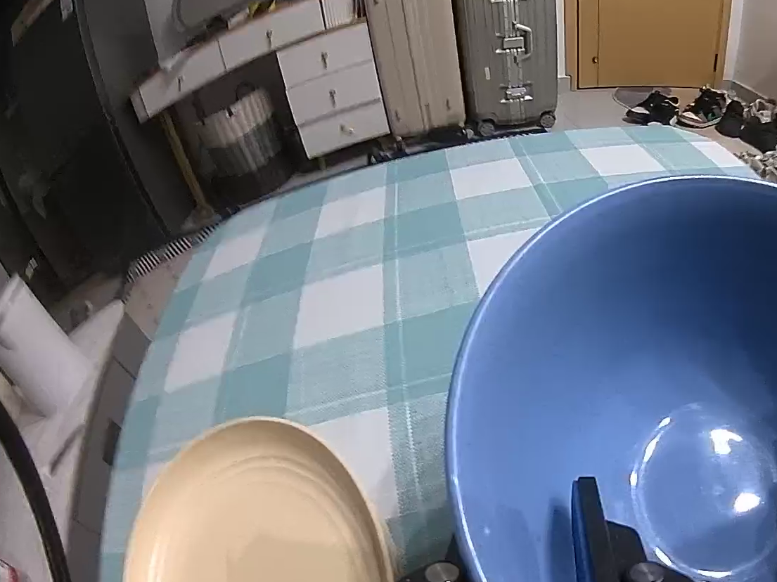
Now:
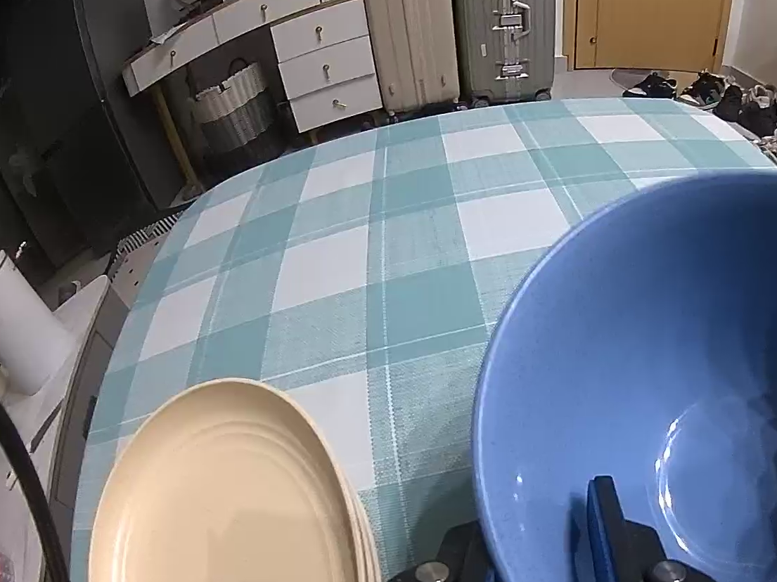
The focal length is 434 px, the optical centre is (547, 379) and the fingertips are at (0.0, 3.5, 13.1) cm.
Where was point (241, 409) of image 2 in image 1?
[273, 445]
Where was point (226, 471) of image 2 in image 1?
[259, 501]
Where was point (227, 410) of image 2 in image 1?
[259, 445]
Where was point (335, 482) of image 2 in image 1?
[366, 514]
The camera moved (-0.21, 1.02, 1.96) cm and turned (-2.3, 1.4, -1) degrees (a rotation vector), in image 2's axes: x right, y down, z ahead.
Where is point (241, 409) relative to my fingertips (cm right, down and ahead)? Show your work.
Match in image 1: (273, 445)
Lens distortion: too large to triangulate
Depth by eye ≈ 17.9 cm
Right of the camera ≈ -15.5 cm
Down from the camera ≈ 1.5 cm
From the fingertips = (right, down, depth) - fingertips = (-15.5, 1.5, 17.9) - (0.0, 3.5, 13.1) = (-15.5, -2.0, 4.8) cm
Would closing now pinch that exact spot? no
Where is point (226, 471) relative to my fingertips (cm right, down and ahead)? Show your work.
Match in image 1: (259, 501)
Lens distortion: too large to triangulate
Depth by eye ≈ 17.5 cm
Right of the camera ≈ -16.6 cm
Down from the camera ≈ 4.7 cm
From the fingertips = (right, down, depth) - fingertips = (-16.6, 4.7, 17.5) - (0.0, 3.5, 13.1) = (-16.6, 1.2, 4.4) cm
Would closing now pinch that exact spot? no
